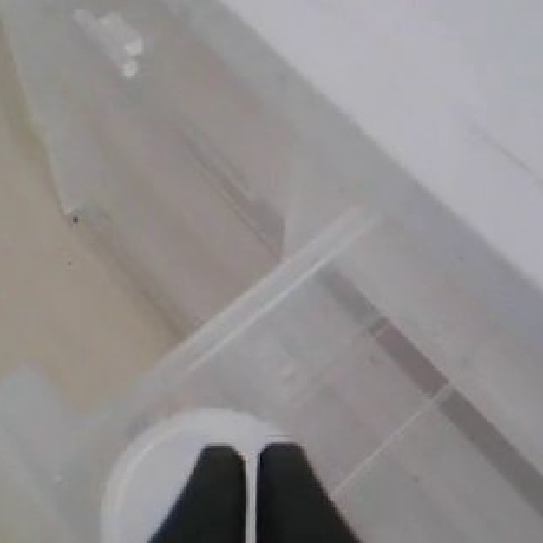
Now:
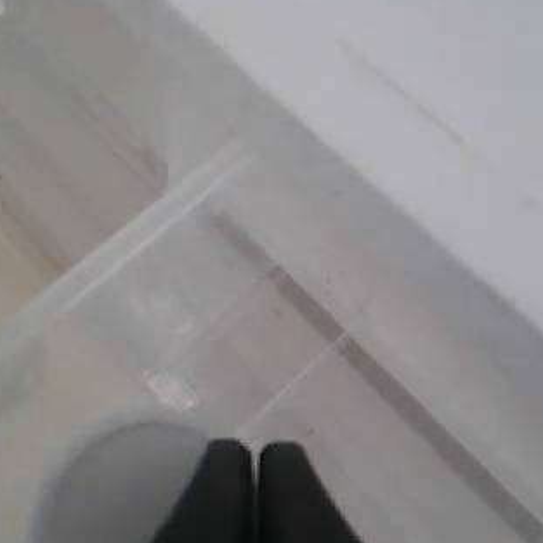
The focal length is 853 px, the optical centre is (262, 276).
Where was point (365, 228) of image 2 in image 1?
[487, 292]
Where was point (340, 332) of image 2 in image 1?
[443, 384]
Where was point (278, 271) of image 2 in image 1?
[384, 322]
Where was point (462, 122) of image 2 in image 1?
out of view
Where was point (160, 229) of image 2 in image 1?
[288, 285]
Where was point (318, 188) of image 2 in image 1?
[442, 252]
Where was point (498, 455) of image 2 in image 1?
out of view
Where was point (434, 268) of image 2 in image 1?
out of view
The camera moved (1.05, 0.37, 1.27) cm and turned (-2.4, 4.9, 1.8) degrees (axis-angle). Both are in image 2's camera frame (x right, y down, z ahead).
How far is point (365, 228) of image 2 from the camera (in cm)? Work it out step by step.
Same point in image 1: (487, 292)
Lens distortion: small
Without the rotation = (487, 292) rotated by (2.4, -4.9, -1.8) degrees = (410, 250)
Parallax in x = 410 - 365 = 45 px
Pixels from centre = 410 - 262 = 148 px
Depth = (focal length * move right - pixels from centre * move ahead) / parallax = (853 * 1.05 - 148 * 1.27) / 45 = (895.65 - 187.96) / 45 = 707.69 / 45 = 15.7 cm
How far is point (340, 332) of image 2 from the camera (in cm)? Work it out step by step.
Same point in image 1: (443, 384)
Lens distortion: small
Without the rotation = (443, 384) rotated by (2.4, -4.9, -1.8) degrees = (370, 342)
Parallax in x = 370 - 340 = 30 px
Pixels from centre = 370 - 262 = 108 px
Depth = (focal length * move right - pixels from centre * move ahead) / parallax = (853 * 1.05 - 108 * 1.27) / 30 = (895.65 - 137.16) / 30 = 758.49 / 30 = 25.3 cm
